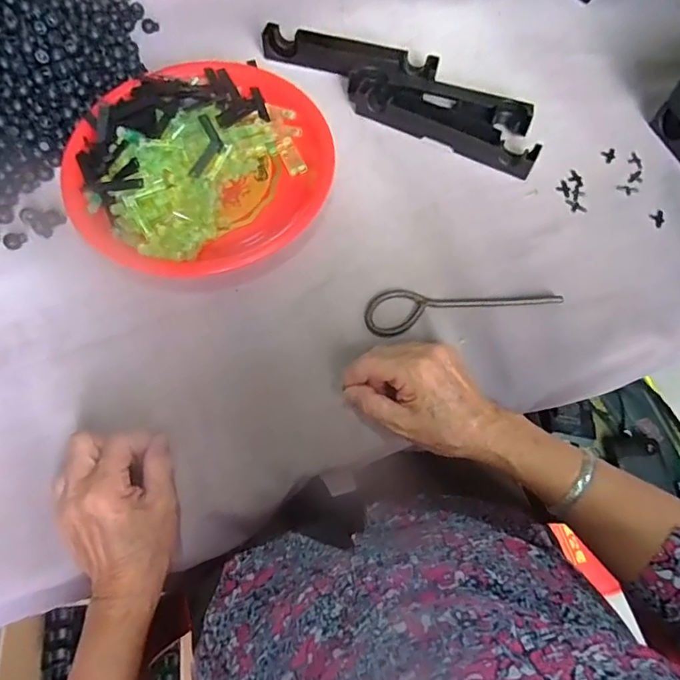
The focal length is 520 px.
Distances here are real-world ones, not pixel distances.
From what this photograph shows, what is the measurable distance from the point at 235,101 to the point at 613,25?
0.480 metres

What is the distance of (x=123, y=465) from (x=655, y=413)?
0.839 meters

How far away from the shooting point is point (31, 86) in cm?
53.3

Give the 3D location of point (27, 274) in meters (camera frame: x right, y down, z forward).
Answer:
(-0.295, -0.062, 0.494)

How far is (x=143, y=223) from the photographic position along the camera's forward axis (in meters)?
0.483

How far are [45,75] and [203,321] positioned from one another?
12.62 inches

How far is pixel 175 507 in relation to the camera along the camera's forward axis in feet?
1.295

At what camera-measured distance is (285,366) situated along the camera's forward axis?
44.8 cm

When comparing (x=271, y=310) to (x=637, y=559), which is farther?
(x=271, y=310)

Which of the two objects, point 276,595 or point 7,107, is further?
point 7,107

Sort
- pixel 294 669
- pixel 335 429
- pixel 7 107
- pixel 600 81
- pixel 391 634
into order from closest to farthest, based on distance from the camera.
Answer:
pixel 391 634
pixel 294 669
pixel 335 429
pixel 7 107
pixel 600 81

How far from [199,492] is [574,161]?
48.8cm

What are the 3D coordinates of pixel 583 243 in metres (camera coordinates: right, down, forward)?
(0.235, -0.093, 0.505)

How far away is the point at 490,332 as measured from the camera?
1.524 ft

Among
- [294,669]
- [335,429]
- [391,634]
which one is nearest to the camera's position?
[391,634]

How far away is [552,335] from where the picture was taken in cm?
46.8

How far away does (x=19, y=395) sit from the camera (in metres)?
0.445

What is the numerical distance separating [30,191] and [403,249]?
1.239ft

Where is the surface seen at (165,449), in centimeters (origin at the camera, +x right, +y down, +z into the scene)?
(-13.9, 8.7, 41.7)

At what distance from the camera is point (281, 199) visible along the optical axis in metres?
0.520

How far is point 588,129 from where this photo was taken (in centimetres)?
56.5

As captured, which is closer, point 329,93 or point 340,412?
point 340,412

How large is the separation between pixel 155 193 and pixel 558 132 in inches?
16.47
